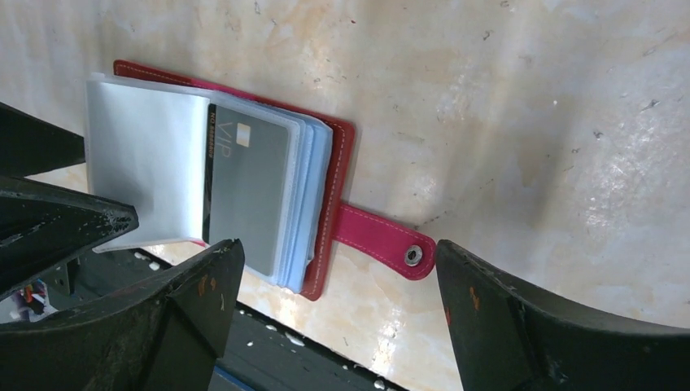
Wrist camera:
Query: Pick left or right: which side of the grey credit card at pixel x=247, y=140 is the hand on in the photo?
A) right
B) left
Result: A
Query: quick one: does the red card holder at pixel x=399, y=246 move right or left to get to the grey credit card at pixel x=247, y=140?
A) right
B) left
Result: B
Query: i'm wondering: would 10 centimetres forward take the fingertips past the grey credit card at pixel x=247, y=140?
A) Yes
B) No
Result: A
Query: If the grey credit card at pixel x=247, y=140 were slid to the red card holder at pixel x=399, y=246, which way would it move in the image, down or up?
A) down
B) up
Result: A
